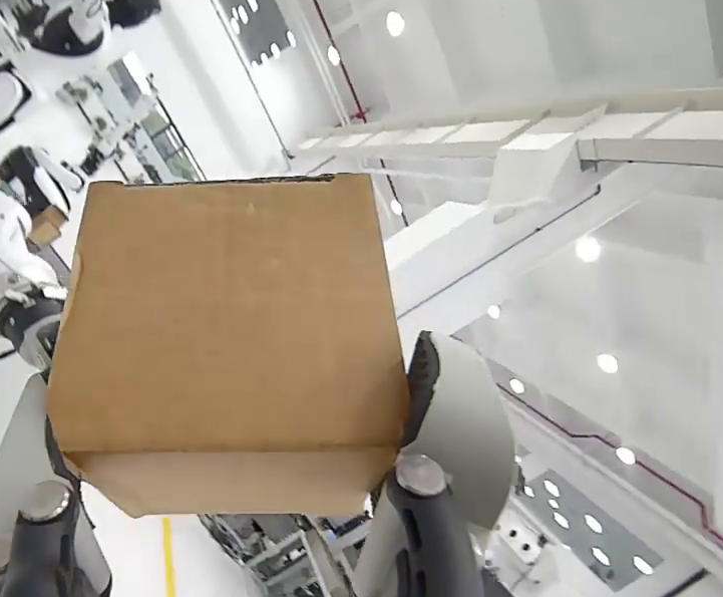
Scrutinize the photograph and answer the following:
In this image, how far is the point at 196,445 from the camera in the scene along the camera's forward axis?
0.090 m

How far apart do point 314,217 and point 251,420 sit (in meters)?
0.056

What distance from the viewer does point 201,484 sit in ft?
0.338

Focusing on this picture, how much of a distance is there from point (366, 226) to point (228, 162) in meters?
7.037

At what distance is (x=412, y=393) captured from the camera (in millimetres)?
103

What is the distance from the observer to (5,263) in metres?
0.392

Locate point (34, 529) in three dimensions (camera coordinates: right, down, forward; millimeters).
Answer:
(-55, 38, 68)

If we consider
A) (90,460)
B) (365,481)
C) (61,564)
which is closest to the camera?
(61,564)

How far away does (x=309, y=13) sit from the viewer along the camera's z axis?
20.220 feet

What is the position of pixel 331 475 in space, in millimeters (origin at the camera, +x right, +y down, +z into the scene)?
(-7, 39, 105)

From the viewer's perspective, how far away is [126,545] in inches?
87.17

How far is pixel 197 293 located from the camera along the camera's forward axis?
0.109 metres

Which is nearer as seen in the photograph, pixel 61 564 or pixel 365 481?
pixel 61 564

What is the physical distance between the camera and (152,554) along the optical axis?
242.2 cm

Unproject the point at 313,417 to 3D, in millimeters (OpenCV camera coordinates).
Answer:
(-10, 24, 98)

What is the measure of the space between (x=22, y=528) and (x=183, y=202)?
84 mm

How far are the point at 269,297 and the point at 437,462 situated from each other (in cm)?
5.2

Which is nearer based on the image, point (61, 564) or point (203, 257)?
point (61, 564)

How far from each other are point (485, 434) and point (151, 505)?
0.084 m

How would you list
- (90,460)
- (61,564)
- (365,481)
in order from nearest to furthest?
(61,564) → (90,460) → (365,481)

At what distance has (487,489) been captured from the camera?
0.286ft

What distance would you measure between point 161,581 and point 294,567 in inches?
76.33
